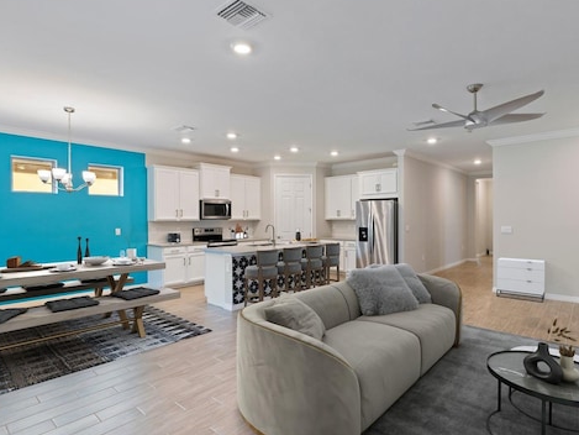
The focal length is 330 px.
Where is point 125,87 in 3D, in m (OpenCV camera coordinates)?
(-1.79, -1.42, 3.77)

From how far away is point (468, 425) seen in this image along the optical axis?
7.19 ft

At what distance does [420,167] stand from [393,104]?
399 centimetres

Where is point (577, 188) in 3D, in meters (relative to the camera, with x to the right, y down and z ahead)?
(4.74, -0.47, 5.30)

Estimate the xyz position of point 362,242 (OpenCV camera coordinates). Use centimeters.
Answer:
(171, 60, 772)

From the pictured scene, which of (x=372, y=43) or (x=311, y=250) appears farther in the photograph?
(x=311, y=250)

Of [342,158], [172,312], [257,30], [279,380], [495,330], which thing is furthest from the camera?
[342,158]

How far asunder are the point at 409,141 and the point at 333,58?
3775 millimetres

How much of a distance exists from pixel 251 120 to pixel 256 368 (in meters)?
3.74

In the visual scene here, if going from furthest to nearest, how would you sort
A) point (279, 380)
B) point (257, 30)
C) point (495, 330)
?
point (495, 330) > point (257, 30) > point (279, 380)

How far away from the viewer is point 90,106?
14.6ft

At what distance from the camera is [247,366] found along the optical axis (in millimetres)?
2271

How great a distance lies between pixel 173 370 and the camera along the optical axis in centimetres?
319

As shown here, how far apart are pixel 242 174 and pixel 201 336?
5414 millimetres

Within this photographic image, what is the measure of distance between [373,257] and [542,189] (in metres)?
3.41

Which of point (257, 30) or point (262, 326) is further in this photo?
point (257, 30)

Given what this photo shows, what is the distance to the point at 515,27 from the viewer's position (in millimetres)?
2479

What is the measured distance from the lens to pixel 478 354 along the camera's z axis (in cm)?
334

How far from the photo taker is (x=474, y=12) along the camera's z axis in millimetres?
2309

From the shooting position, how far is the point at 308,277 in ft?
19.2

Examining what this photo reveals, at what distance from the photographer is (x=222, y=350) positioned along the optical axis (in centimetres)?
362

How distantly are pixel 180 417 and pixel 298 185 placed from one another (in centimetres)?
681

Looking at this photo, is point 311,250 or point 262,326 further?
point 311,250
